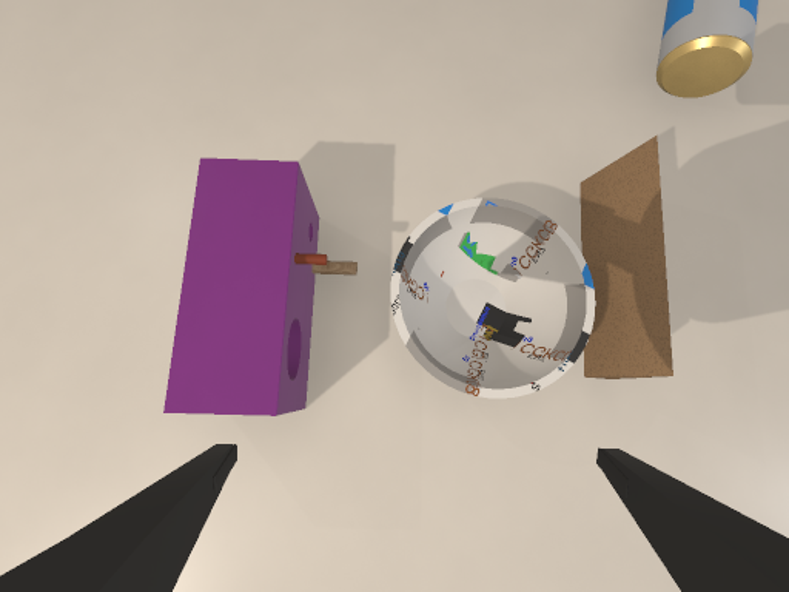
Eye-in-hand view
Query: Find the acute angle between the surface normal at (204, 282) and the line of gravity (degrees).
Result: around 0 deg
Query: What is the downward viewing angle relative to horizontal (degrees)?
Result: around 77 deg
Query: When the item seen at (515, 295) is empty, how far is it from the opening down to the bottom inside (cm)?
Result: around 4 cm
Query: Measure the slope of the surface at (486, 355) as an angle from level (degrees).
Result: around 46 deg
